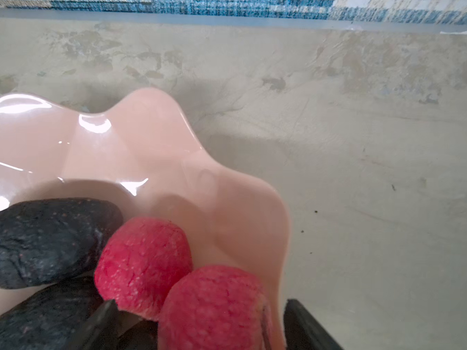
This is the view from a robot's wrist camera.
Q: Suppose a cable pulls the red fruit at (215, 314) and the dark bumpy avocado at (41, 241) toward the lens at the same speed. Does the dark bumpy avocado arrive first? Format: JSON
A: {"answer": "no"}
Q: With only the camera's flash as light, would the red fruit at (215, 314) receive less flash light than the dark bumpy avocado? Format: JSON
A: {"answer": "no"}
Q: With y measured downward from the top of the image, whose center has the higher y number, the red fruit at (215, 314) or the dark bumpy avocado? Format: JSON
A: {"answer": "the red fruit"}
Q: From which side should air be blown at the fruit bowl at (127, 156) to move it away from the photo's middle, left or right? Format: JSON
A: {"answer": "right"}
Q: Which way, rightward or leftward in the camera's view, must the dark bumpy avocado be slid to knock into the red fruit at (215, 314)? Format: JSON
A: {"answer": "rightward"}
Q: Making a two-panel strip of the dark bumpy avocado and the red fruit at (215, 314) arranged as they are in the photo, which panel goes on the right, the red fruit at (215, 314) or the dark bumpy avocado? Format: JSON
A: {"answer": "the red fruit"}
